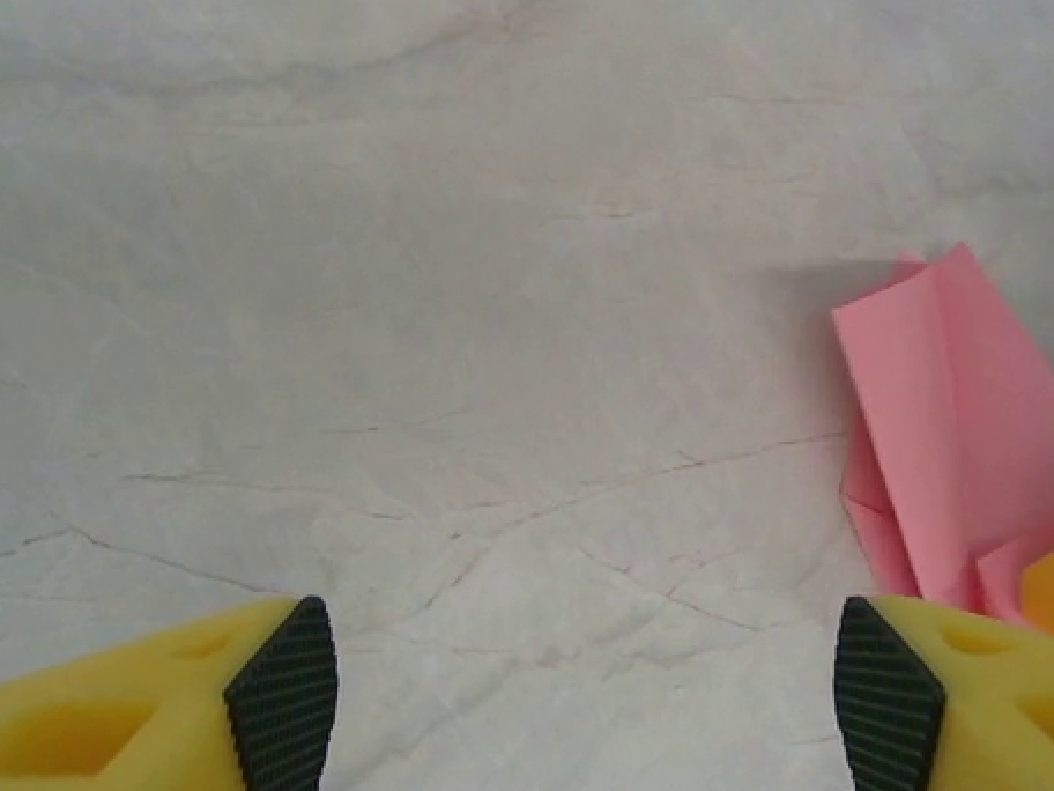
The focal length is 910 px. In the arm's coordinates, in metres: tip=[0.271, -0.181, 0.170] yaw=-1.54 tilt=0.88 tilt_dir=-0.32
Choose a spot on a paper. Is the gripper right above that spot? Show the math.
Paper: at (976, 470)
Going straight down, the gripper lands at: (348, 640)
Gap right in the picture ≈ 0.203 m
Gap up in the picture ≈ 0.051 m
Picture right, in the arm's axes = (cos(yaw), sin(yaw)) = (cos(-1.54), sin(-1.54)) = (0.031, -1.000)
Picture up, in the arm's axes = (-sin(yaw), cos(yaw)) = (1.000, 0.031)
Move = gap right × picture right + gap up × picture up = 0.203 × (0.031, -1.000) + 0.051 × (1.000, 0.031) = (0.057, -0.201) m
New position = tip + move = (0.271, -0.181) + (0.057, -0.201) = (0.328, -0.382) m
Distance to move = √(0.057² + (-0.201)²) = 0.209 m
Lined up (within 0.02 m)? 0.209 ≥ 0.02, so no
